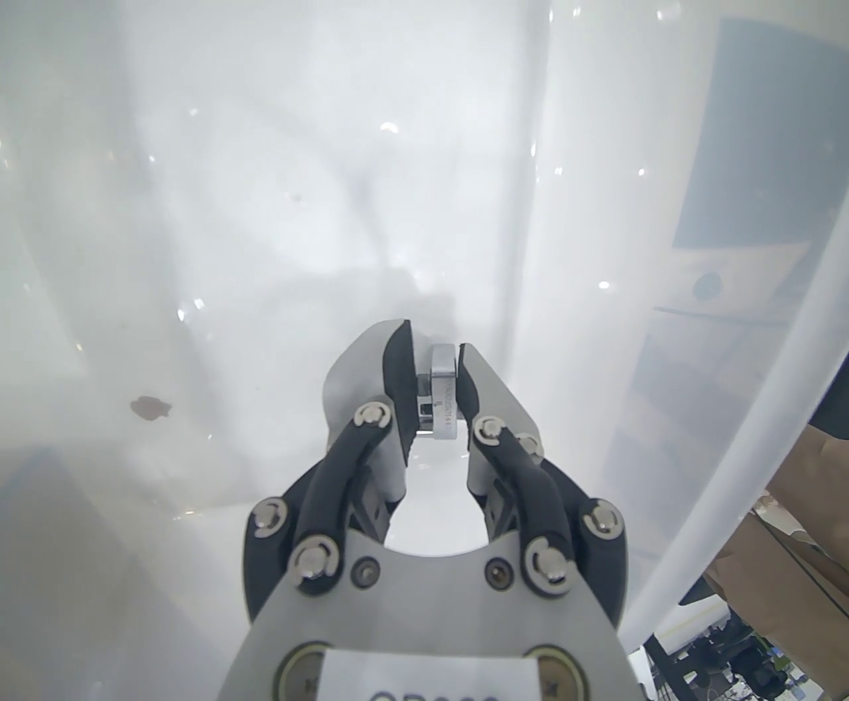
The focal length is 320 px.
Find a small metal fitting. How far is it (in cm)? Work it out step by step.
Position in the image: (444, 404)
Edges: (437, 344), (437, 439)
Span in pixels = 439 − 344 = 95 px
Physical span ≈ 3.9 cm
Distance from the camera = focal length × physical span ÷ span in pixels = 320 × 3.9 ÷ 95 = 13.1 cm
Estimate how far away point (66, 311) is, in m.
0.100
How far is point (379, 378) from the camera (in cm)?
10.6
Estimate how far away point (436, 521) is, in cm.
19.9
